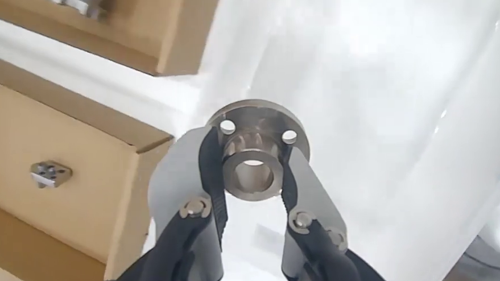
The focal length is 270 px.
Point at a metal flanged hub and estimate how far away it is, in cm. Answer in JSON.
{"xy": [256, 128], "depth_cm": 13.8}
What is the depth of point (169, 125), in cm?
27.4
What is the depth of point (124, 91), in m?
0.273
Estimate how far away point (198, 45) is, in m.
0.235
